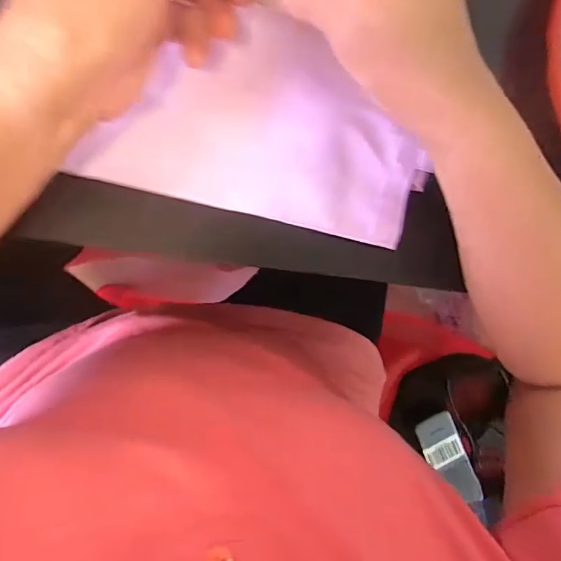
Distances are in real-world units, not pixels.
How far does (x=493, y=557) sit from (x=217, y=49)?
0.315m

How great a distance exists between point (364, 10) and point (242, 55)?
0.105 m

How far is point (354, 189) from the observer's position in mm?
289

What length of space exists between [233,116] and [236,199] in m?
0.052

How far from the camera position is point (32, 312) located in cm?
50.5

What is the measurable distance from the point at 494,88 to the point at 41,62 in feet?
0.682

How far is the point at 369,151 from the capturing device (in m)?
0.283

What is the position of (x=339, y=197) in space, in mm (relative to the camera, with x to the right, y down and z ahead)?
(39, -54, 291)

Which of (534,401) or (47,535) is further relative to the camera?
(534,401)

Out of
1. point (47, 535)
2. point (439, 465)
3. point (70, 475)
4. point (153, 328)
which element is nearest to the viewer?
point (47, 535)

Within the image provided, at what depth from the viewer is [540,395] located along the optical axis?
0.292 m

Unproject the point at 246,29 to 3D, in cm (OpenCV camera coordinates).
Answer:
(-2.0, -15.1, 27.3)

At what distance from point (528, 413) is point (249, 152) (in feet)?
0.837

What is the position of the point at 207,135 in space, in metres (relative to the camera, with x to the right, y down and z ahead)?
(-0.047, -0.093, 0.288)

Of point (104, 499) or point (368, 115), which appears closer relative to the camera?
point (104, 499)

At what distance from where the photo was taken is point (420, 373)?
592 mm

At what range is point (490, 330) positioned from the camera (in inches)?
11.74

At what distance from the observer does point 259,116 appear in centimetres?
28.8

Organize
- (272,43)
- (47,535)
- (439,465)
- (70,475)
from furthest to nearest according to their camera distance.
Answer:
(439,465)
(272,43)
(70,475)
(47,535)

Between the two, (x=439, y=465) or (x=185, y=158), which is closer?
(x=185, y=158)

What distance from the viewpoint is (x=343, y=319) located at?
1.828ft

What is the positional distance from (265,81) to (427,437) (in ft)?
1.556

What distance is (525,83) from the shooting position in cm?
36.8
